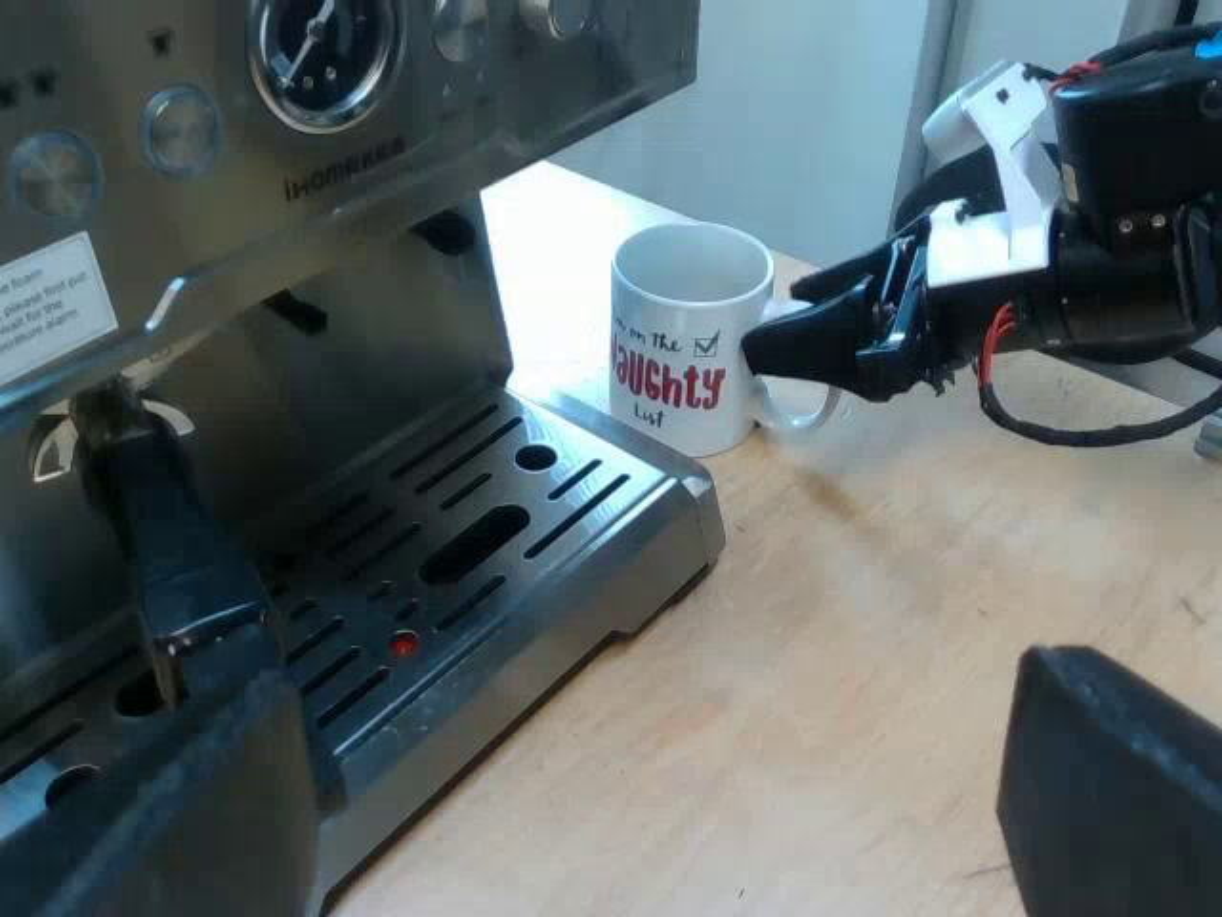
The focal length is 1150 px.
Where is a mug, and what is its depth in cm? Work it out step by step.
Pixel: (692, 335)
Opposite edges: (682, 225), (735, 446)
Apparent size = sqrt((735 - 682)**2 + (446 - 225)**2) = 227 px
Real size ~ 11.7 cm
Depth = focal length * real size / apparent size = 1150 * 11.7 / 227 = 59.3 cm
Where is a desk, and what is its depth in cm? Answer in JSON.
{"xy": [898, 631], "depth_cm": 51.2}
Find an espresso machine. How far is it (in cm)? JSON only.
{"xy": [287, 172], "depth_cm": 27.5}
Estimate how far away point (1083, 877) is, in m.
0.10
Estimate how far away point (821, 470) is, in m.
0.59
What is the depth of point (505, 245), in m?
0.76
